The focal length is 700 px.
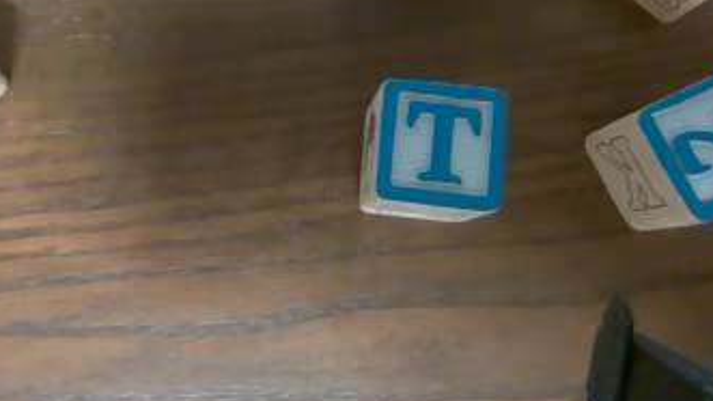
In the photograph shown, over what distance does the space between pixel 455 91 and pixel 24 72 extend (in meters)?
0.12

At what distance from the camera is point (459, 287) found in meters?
0.20

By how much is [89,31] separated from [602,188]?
0.500 feet

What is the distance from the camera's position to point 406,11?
0.20 m

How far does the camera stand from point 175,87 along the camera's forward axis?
195mm

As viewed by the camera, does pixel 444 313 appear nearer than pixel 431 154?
No

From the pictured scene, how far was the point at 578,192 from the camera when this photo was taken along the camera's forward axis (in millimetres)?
205

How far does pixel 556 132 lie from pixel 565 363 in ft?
0.21

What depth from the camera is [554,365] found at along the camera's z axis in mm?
199

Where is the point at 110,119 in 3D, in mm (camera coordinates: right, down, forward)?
(-70, -23, 191)

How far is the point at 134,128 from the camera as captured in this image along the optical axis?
19.2 centimetres

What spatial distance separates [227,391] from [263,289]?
0.093 ft

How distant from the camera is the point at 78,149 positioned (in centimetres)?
18.9

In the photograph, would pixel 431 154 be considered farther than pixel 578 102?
No

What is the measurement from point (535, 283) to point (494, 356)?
2.3 cm

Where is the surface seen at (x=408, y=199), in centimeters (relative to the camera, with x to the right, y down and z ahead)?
(1.1, 0.0, 16.8)

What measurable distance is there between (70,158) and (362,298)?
91 mm

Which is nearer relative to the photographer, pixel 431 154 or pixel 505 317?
pixel 431 154

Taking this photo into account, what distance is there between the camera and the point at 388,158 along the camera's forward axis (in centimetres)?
16.8

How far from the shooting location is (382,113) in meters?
0.17

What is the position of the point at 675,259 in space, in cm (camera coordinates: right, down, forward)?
(8.5, 1.6, 20.6)
